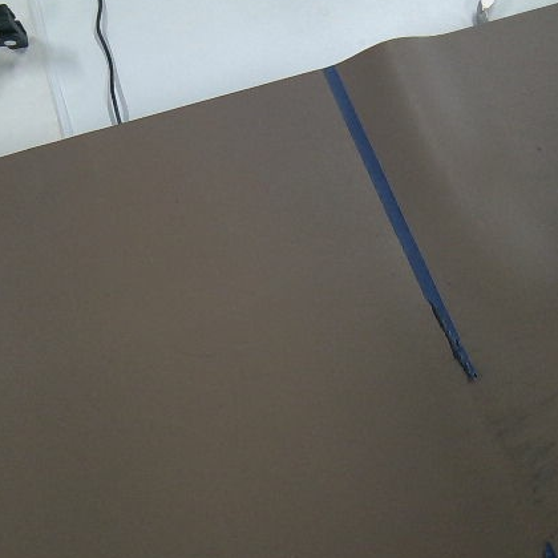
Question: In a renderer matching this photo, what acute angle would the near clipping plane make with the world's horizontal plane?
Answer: 21 degrees.

